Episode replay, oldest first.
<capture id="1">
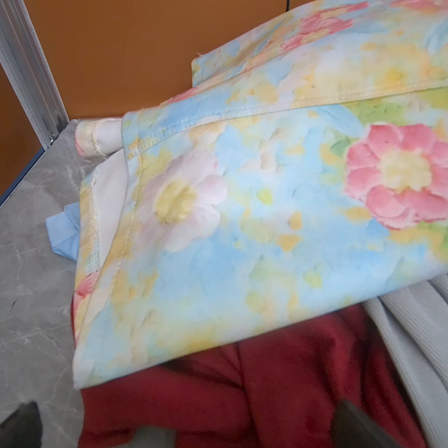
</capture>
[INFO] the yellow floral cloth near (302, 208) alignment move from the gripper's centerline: right: 4.8 cm, then up: 4.6 cm
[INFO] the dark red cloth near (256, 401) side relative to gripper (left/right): right
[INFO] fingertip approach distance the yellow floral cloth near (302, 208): 5.5 cm
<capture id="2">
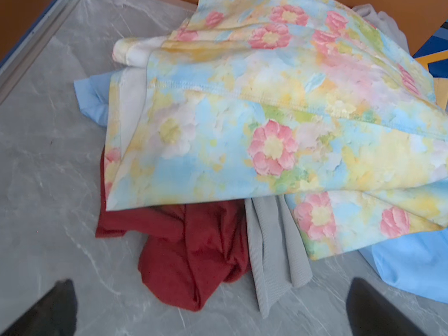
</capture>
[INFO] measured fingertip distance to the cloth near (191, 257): 17.9 cm
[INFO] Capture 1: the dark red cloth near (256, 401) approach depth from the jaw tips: 2.4 cm
